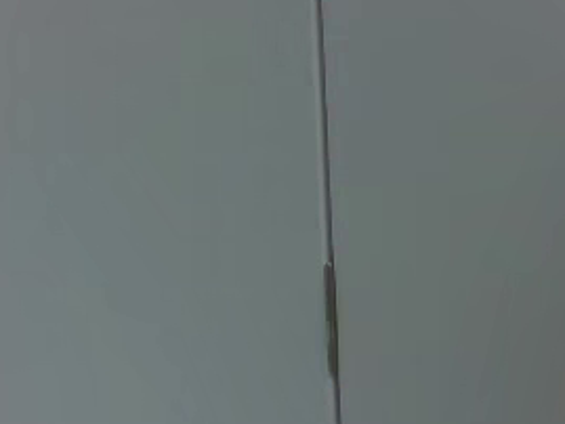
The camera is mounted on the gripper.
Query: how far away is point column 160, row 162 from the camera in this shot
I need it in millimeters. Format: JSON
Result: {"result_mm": 601}
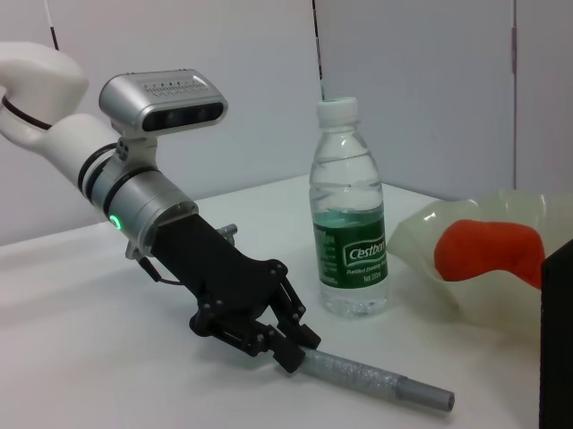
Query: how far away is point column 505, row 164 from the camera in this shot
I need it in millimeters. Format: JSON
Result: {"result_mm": 629}
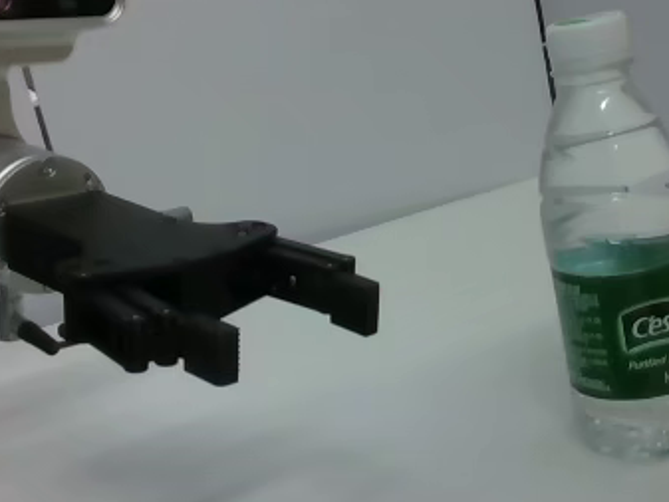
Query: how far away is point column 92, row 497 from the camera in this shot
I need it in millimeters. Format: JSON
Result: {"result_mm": 575}
